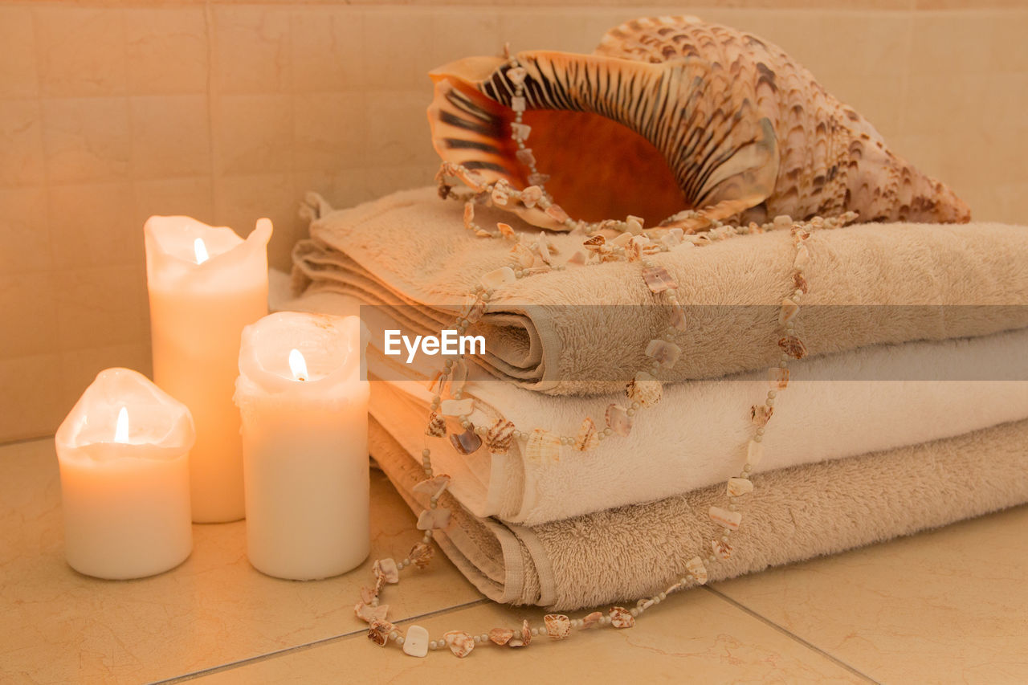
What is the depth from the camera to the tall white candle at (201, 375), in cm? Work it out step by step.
Edge pixels: (209, 225), (201, 522)
True size parallel to the image plane ≈ 20.8 cm
Size in the image = √((209 − 201)² + (522 − 225)²) = 297 px
Focal length ≈ 970 px
Depth = focal length × true size / size in the image = 970 × 20.8 / 297 = 67.9 cm
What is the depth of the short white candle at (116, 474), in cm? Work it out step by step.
Edge pixels: (124, 368), (124, 580)
True size parallel to the image plane ≈ 13.4 cm
Size in the image = 580 − 368 = 212 px
Depth = focal length × true size / size in the image = 970 × 13.4 / 212 = 61.3 cm
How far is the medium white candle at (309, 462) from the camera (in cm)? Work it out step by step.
Edge pixels: (301, 312), (302, 581)
True size parallel to the image plane ≈ 16.9 cm
Size in the image = √((302 − 301)² + (581 − 312)²) = 269 px
Depth = focal length × true size / size in the image = 970 × 16.9 / 269 = 60.9 cm
